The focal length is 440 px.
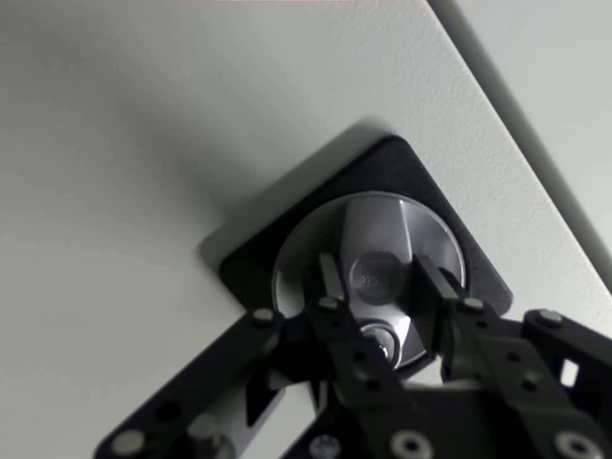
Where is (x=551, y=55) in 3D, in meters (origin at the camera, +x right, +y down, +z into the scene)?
(0.086, -0.061, 0.157)

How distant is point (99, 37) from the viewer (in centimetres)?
14.4

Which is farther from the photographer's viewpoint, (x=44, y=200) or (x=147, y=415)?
(x=44, y=200)

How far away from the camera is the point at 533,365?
0.10 meters

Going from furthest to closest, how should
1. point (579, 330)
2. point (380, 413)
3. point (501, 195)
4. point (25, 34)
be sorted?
point (501, 195)
point (25, 34)
point (579, 330)
point (380, 413)

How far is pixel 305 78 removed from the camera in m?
0.15

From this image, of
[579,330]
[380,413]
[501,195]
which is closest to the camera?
[380,413]

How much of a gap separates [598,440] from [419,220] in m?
0.10

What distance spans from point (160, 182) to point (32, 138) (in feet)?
0.15

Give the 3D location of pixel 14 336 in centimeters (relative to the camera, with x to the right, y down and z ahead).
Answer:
(-11.6, 4.2, 16.9)

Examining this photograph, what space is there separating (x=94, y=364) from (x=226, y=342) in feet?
0.32

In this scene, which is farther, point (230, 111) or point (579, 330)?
point (230, 111)

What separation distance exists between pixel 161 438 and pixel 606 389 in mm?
98

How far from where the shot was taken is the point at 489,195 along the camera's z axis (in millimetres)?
167

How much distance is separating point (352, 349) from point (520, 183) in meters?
0.11

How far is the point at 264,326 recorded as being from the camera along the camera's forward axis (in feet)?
0.39

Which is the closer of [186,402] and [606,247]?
[186,402]

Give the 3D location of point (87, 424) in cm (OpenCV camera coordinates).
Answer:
(-9.3, 8.3, 18.1)

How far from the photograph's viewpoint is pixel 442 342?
13.4cm

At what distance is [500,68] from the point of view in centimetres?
15.7

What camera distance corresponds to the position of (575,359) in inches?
4.28

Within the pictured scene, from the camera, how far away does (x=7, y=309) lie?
16.6cm

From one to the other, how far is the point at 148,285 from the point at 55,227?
0.04m
